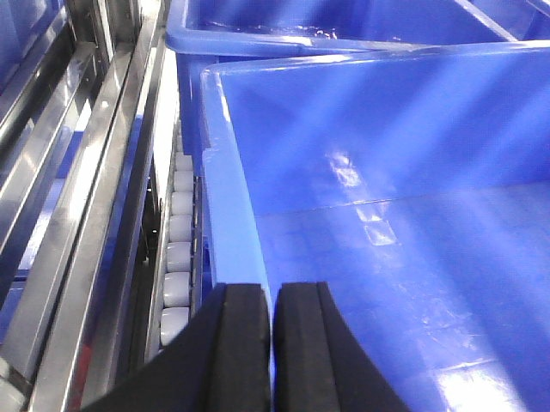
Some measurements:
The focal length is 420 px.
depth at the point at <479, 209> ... 455 mm
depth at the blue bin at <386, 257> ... 405 mm
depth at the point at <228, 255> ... 193 mm
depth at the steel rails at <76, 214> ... 420 mm
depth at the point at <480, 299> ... 375 mm
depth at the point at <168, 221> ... 527 mm
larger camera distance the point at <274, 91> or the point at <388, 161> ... the point at <388, 161>
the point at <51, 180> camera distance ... 457 mm
